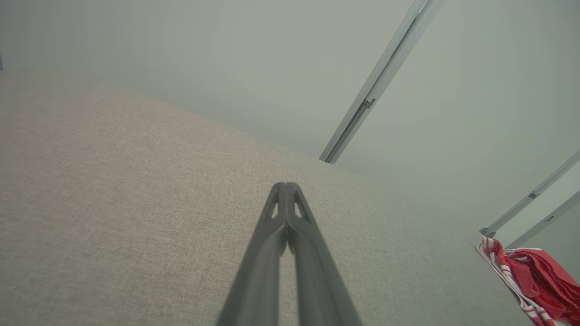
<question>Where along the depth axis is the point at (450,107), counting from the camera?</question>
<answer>About 28.9 inches</answer>
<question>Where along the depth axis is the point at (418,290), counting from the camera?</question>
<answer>About 9.7 inches</answer>
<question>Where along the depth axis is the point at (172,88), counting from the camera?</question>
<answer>About 23.8 inches</answer>
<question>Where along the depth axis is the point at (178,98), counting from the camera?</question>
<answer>About 24.5 inches</answer>
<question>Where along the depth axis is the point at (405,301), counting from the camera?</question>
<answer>About 8.9 inches</answer>
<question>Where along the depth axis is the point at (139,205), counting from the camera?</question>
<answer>About 7.4 inches</answer>
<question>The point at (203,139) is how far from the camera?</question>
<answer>About 12.9 inches</answer>
